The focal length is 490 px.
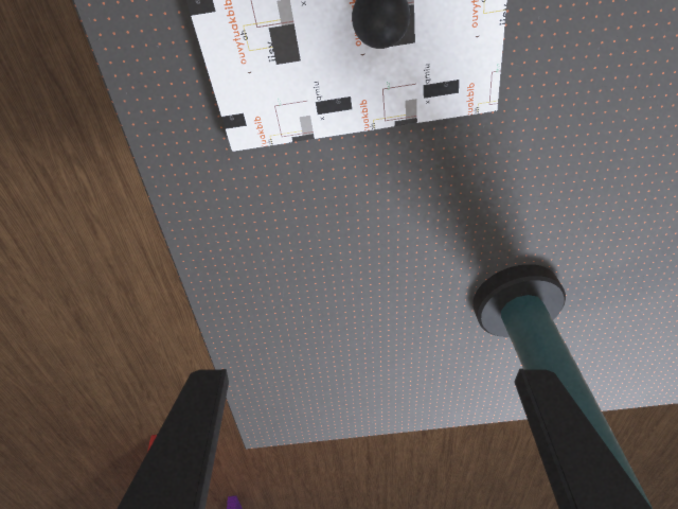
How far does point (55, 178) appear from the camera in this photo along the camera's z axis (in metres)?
1.14

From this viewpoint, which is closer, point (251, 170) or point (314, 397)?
point (251, 170)

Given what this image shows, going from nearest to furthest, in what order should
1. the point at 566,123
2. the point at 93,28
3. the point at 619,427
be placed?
the point at 93,28 → the point at 566,123 → the point at 619,427

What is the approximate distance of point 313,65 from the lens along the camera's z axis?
330mm

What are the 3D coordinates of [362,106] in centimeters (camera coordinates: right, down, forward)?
(1.7, -10.6, 35.1)

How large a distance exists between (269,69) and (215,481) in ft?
7.23

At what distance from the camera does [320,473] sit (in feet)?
7.15

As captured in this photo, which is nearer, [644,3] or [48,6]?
[644,3]

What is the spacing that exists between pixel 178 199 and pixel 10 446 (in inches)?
78.06

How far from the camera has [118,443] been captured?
189.6cm

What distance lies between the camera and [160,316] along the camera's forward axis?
146.0 centimetres

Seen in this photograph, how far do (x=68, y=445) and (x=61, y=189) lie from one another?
1.21 meters

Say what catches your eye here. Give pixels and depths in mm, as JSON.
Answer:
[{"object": "book", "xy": [338, 77], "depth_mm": 337}, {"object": "ball", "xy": [380, 21], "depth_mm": 282}]

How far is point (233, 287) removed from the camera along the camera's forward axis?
1.558 feet

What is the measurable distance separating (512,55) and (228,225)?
261 mm

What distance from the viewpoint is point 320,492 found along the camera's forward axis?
230.2 cm

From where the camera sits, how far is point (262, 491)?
224.9 cm

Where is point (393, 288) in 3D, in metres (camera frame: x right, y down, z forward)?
(0.055, 0.035, 0.493)
